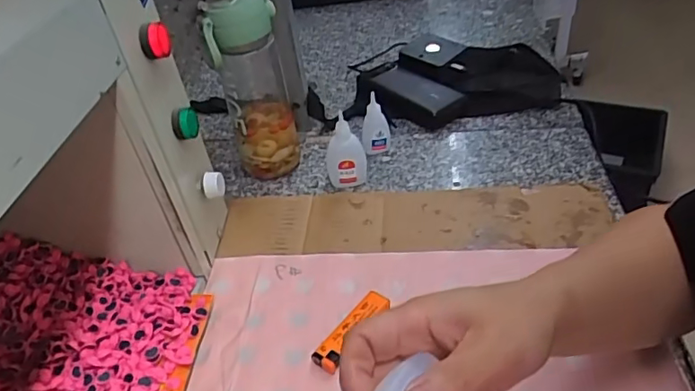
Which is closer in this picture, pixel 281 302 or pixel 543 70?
pixel 281 302

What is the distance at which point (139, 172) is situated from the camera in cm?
43.5

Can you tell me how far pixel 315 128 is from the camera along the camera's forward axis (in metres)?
0.730

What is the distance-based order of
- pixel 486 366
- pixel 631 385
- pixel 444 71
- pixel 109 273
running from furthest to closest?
pixel 444 71 → pixel 109 273 → pixel 631 385 → pixel 486 366

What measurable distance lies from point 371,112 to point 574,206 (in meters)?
0.248

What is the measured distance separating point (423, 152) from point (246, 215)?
0.224 m

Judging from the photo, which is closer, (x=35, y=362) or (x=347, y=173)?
(x=35, y=362)

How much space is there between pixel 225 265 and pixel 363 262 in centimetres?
13.9

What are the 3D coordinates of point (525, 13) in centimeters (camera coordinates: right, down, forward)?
(29.5, -30.2, 89.7)

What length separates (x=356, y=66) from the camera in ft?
2.848

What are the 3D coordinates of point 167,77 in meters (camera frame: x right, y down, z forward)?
(-0.152, -0.100, 0.458)

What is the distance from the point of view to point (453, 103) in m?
0.701

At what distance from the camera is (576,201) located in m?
0.545

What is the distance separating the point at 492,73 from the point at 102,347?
1.946 feet

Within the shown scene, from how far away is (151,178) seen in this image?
17.33 inches

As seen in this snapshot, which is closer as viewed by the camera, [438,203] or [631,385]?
[631,385]

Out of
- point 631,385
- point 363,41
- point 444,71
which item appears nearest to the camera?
point 631,385

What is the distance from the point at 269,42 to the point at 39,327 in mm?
343

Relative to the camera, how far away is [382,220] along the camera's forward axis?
1.840ft

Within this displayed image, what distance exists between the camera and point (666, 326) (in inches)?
14.24

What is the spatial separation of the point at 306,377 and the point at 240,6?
14.01 inches

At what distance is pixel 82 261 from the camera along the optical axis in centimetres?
49.4

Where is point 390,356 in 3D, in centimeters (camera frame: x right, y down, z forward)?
(2.1, 8.0, 26.9)
